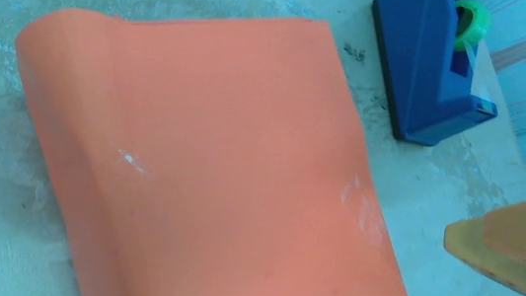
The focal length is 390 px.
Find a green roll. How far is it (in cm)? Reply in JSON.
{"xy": [474, 16], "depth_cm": 33.1}
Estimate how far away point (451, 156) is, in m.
0.411
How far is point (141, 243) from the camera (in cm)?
13.2
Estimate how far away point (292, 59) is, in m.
0.189
